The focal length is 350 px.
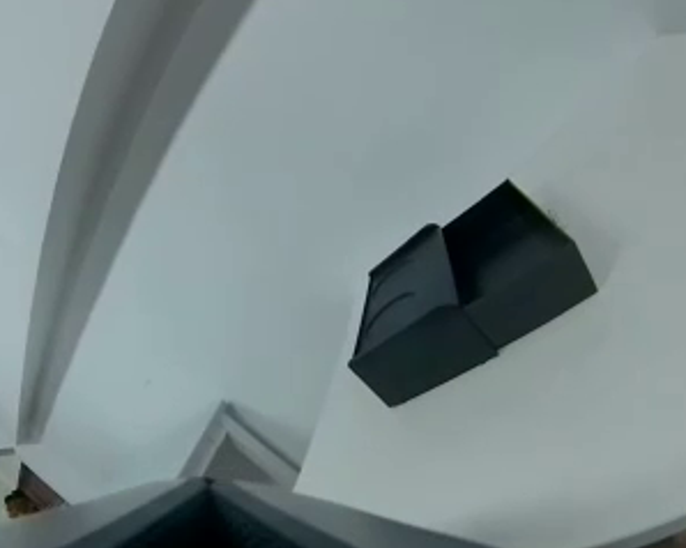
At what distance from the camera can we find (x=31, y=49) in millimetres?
435

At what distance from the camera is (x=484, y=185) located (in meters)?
0.639

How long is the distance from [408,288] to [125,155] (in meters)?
0.684

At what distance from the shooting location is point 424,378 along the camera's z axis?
38.2cm

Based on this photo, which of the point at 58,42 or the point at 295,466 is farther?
the point at 295,466

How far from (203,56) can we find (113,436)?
5.848 ft

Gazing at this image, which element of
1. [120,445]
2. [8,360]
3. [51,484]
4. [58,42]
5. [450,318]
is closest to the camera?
[450,318]

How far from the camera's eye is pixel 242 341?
0.910 meters

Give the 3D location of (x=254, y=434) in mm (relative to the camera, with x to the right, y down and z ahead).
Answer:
(-280, 558, 1106)

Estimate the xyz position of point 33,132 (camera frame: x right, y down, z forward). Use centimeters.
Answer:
(-62.4, -33.6, 52.2)

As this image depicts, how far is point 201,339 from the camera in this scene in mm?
933

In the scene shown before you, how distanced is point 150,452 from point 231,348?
999 mm

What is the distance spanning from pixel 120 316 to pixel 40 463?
9.235ft

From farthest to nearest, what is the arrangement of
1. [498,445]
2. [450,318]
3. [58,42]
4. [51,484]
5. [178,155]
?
[51,484]
[178,155]
[58,42]
[450,318]
[498,445]

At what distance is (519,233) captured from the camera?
48.5 cm

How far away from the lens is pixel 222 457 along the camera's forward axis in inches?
39.09

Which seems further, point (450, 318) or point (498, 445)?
point (450, 318)

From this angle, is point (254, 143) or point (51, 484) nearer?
point (254, 143)

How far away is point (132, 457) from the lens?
147.3 centimetres

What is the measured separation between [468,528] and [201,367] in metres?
0.932

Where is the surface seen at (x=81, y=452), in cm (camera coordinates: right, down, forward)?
(-169.9, 124.1, 170.4)

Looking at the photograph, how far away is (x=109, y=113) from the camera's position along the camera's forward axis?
0.586 meters

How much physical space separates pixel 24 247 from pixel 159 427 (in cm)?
93.8
